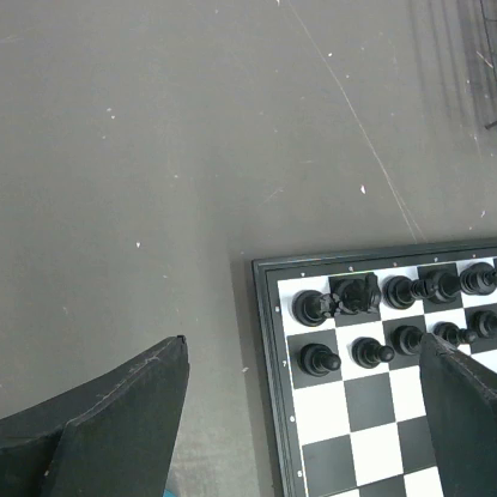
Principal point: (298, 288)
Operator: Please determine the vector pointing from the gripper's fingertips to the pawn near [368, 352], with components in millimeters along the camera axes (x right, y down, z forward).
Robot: (46, 24, 163)
